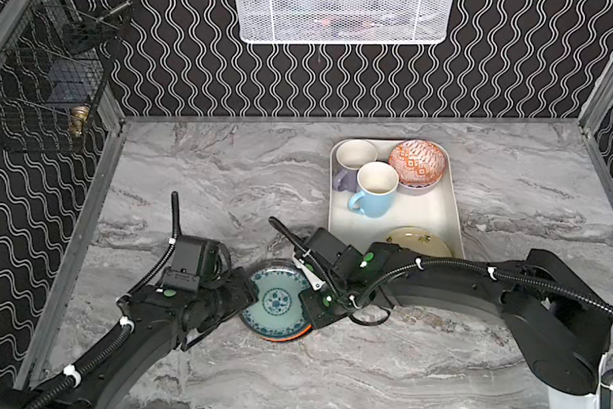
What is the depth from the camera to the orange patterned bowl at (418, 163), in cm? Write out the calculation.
Physical span ~ 11.4 cm
Edges: (391, 163), (445, 163)
Span in pixels = 445 - 391 = 54 px
Focal length ~ 500 px
Depth = focal length * physical span / span in pixels = 500 * 11.4 / 54 = 105.6 cm
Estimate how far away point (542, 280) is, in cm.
54.0
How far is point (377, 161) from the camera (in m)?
1.033
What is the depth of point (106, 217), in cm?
105.1
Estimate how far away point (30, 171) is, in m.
0.917
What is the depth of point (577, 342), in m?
0.503
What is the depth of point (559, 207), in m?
1.070
